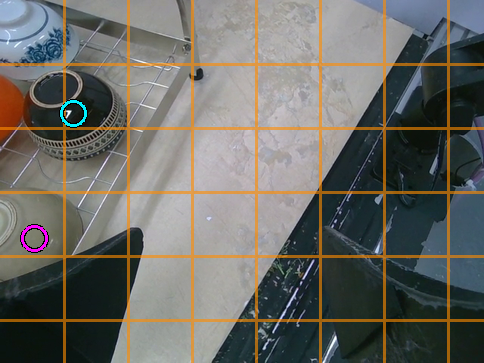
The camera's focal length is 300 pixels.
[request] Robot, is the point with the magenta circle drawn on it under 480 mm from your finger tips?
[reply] Yes
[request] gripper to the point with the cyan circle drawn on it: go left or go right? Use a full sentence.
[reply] Horizontally, the point with the cyan circle drawn on it is offset from the gripper to the left.
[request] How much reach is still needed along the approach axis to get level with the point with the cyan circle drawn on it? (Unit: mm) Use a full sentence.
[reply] The gripper's remaining advance to be level with the point with the cyan circle drawn on it is 183 mm.
